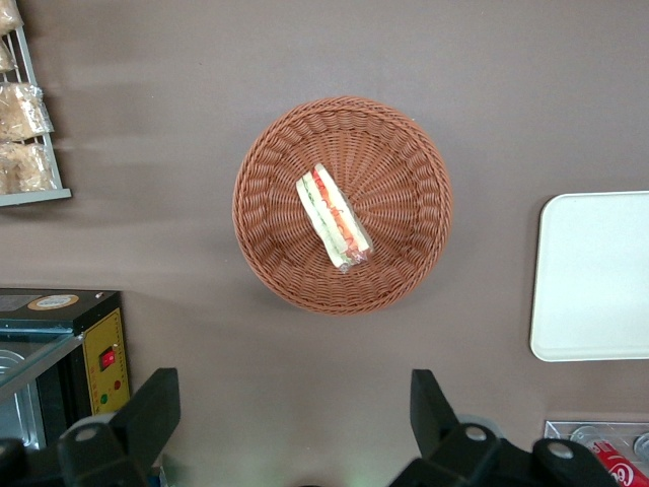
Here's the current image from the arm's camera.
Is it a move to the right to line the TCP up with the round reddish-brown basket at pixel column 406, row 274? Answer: Yes
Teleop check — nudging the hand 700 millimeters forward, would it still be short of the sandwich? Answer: No
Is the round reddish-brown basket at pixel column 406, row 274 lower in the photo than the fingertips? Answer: No.
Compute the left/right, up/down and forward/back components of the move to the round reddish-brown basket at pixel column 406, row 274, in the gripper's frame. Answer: Go 126 millimeters right, 49 millimeters down and 391 millimeters forward.
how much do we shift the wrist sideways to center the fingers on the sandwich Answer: Probably 21 millimeters right.
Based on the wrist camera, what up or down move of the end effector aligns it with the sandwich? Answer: Jog 35 millimeters up.
